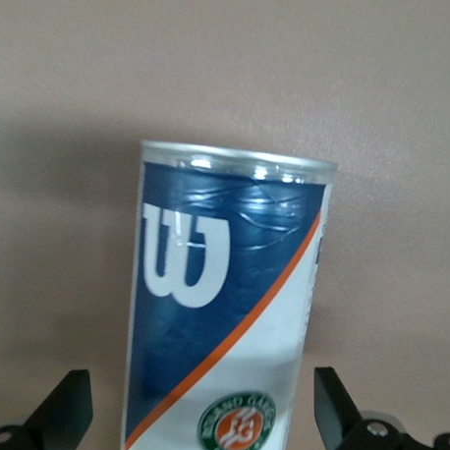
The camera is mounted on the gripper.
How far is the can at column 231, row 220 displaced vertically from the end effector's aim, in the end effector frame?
up by 7 cm
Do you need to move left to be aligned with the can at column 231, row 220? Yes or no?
no
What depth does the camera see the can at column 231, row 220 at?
roughly 11 cm
